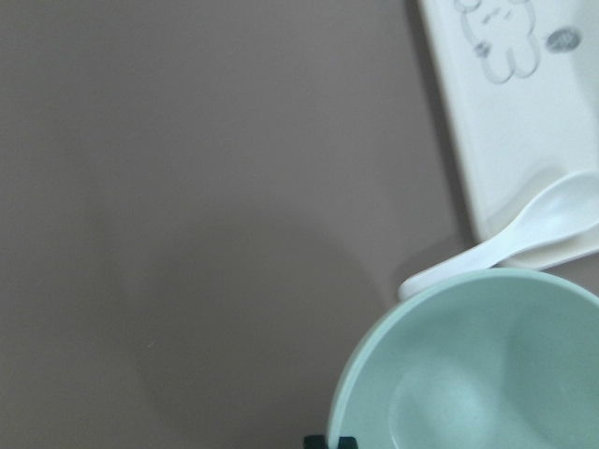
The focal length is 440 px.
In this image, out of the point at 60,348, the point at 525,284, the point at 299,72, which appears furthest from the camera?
the point at 299,72

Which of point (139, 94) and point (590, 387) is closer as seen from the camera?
point (590, 387)

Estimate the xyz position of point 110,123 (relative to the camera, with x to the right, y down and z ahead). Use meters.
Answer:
(-0.108, -0.059, 0.248)

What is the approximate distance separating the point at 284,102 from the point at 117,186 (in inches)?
4.31

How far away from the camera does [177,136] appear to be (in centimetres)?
25.4

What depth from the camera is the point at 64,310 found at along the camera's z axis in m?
0.239

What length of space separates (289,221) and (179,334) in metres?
0.091

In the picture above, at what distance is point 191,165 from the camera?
25.4 cm

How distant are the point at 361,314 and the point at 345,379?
9.2cm

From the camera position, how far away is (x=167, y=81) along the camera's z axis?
25.5 centimetres

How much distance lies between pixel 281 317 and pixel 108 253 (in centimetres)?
10.5

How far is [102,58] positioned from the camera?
249 mm

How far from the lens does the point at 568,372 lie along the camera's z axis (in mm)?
191

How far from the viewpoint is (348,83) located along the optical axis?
27.3cm

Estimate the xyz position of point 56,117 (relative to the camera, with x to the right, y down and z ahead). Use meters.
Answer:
(-0.136, -0.061, 0.243)

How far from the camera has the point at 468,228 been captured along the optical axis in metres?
0.281

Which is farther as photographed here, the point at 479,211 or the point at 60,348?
the point at 479,211

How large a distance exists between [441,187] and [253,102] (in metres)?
0.130

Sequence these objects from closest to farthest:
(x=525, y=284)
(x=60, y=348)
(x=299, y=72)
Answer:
1. (x=525, y=284)
2. (x=60, y=348)
3. (x=299, y=72)

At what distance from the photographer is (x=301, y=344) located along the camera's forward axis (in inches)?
10.22

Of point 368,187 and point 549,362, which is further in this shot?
point 368,187

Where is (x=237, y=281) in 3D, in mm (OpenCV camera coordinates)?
(-37, 32, 255)

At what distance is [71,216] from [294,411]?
0.169 meters
